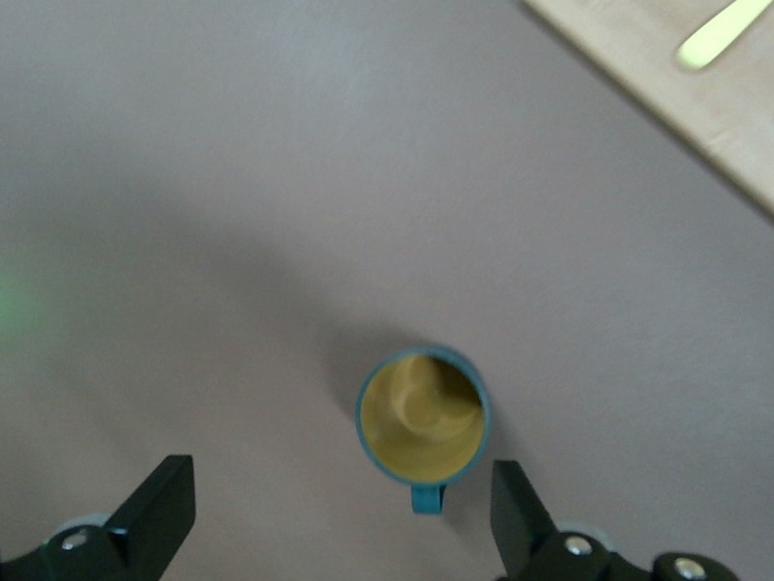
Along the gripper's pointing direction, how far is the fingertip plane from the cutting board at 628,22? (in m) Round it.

Around 0.22m

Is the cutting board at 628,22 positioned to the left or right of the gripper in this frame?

Right

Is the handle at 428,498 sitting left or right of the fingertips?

Right

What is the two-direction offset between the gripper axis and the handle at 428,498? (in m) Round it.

0.04m right, then 0.08m down

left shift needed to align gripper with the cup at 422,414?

No

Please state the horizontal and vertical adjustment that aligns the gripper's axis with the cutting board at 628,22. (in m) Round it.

0.19m right, then 0.24m up

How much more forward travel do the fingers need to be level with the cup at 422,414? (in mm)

Around 224mm

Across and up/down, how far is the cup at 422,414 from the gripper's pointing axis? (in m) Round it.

0.05m right, then 0.05m down

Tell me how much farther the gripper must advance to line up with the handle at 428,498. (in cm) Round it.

Around 14cm

